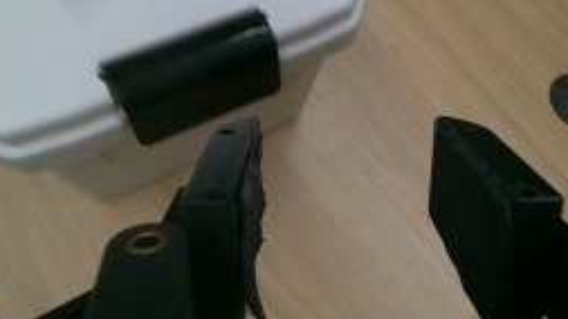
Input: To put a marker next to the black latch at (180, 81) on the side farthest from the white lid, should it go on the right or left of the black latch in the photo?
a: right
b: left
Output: a
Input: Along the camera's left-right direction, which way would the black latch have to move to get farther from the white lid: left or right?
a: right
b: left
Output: a
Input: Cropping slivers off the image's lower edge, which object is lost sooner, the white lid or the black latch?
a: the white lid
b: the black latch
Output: b
